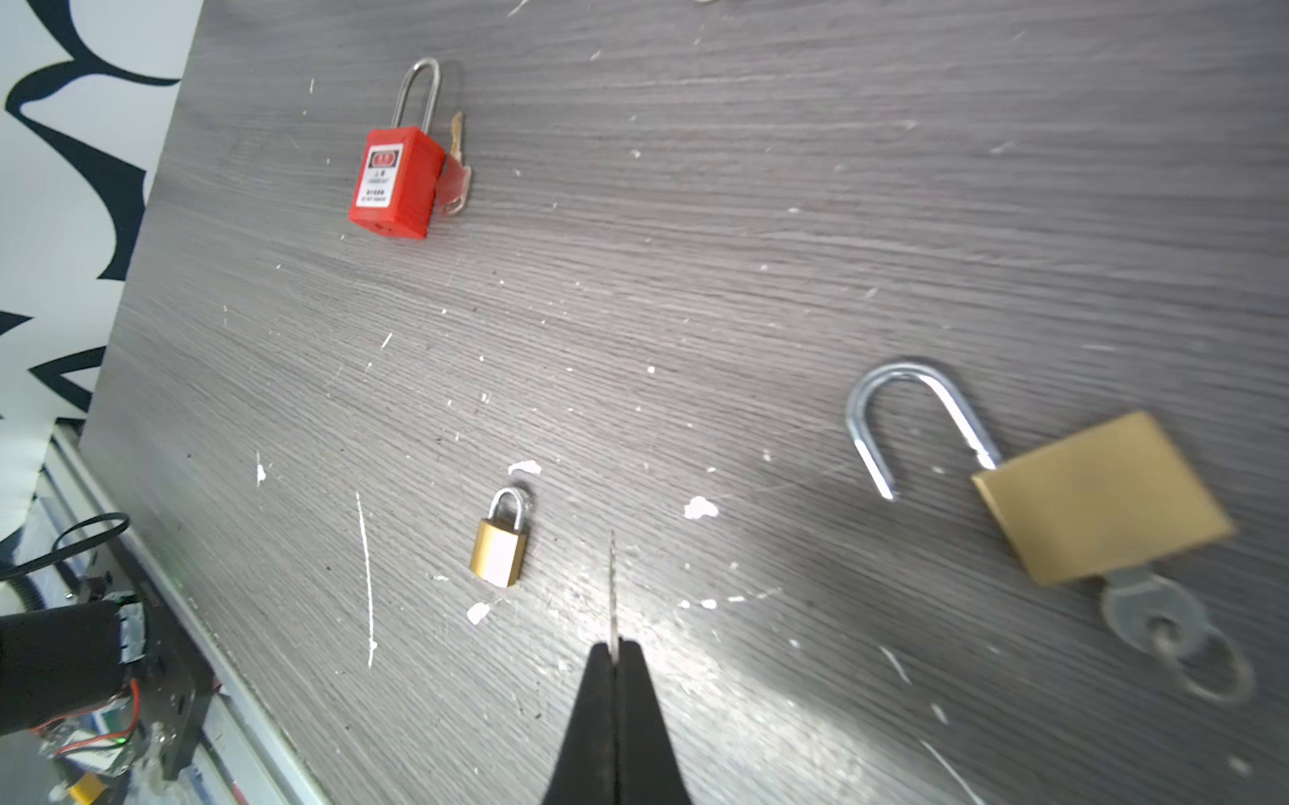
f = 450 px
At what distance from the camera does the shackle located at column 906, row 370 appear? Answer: Roughly 12.6 centimetres.
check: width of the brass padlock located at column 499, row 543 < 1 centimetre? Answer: Nope
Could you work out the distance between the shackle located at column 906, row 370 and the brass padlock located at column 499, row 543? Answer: ~15.0 centimetres
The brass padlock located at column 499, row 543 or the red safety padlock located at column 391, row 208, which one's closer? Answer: Going with the brass padlock.
